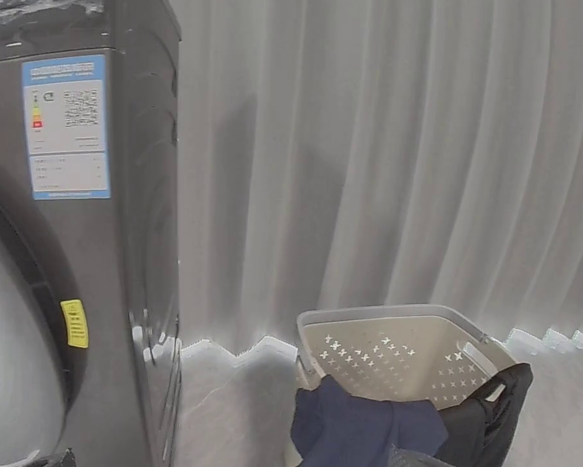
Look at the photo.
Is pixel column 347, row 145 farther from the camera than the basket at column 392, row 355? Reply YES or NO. YES
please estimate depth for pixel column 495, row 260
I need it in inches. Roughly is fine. 41 inches
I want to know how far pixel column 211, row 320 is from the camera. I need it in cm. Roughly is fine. 98 centimeters
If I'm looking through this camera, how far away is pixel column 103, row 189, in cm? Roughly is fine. 24 centimeters
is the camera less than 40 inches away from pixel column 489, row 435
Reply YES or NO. YES
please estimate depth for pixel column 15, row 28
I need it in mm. 182 millimeters
